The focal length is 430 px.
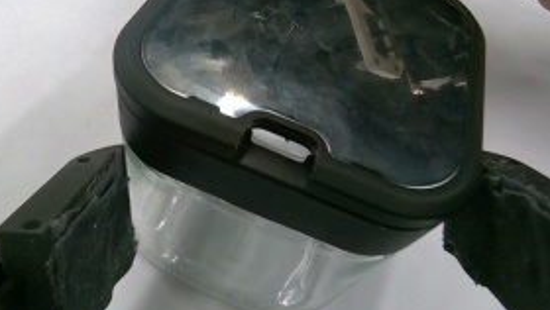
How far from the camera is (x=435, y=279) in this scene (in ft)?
0.543

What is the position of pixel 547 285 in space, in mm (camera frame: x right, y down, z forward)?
(46, 22, 75)

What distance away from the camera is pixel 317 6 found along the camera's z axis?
4.16 inches

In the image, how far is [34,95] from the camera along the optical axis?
169 millimetres

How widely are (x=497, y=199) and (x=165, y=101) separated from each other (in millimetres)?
66

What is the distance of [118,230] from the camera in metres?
0.087

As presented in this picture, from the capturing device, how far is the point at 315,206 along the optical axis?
82mm

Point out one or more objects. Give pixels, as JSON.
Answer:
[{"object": "container", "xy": [252, 254]}]

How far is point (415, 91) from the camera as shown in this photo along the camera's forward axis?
0.097 meters

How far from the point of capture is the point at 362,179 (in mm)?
79

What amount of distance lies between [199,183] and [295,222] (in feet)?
0.071

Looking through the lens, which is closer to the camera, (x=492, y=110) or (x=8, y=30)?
(x=8, y=30)

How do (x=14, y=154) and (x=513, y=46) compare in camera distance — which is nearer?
(x=14, y=154)

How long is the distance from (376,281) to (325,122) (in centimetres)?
9.5

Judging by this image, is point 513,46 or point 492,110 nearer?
point 492,110

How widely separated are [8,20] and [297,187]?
0.590 feet

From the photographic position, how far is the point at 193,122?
7.8 cm

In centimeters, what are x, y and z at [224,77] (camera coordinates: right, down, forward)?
(-1.0, -1.6, 8.6)
